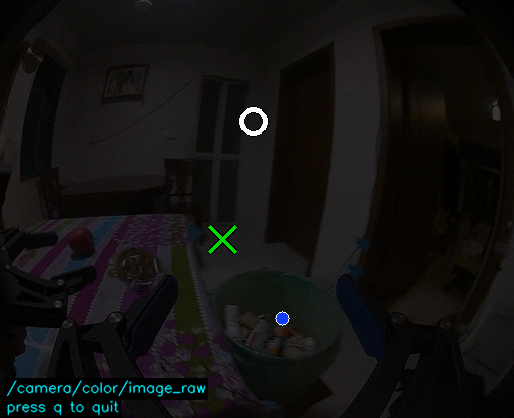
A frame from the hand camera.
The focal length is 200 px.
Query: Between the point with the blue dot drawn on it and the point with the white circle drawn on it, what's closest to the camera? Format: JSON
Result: {"estimate": "point with the blue dot drawn on it"}
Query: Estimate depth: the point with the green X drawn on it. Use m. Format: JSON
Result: {"estimate_m": 2.43}
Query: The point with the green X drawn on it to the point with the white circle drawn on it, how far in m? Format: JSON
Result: {"estimate_m": 1.70}
